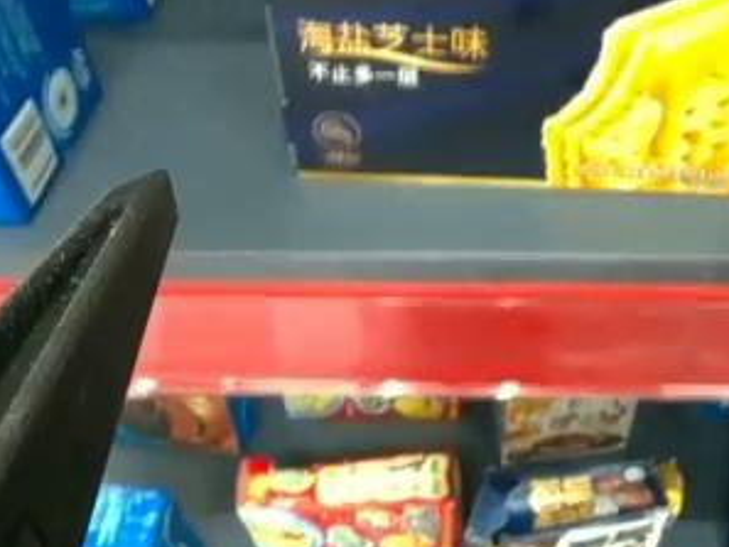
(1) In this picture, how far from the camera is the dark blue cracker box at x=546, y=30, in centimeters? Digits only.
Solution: 22.6
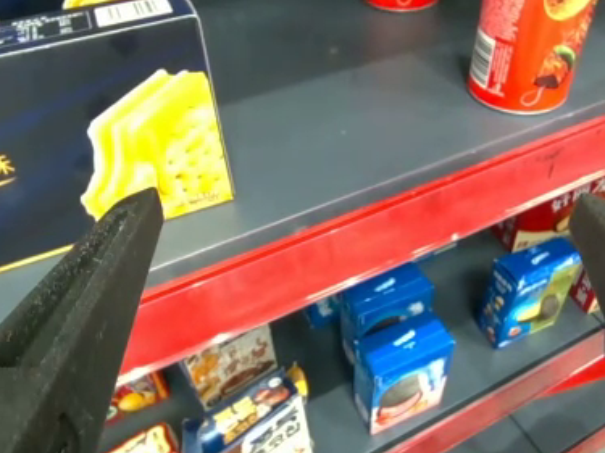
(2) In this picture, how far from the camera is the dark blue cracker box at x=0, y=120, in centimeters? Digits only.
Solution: 21.2
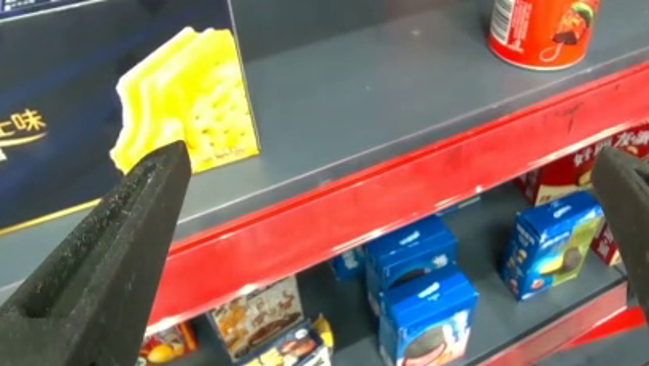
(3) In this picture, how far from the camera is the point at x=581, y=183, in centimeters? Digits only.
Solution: 76.0
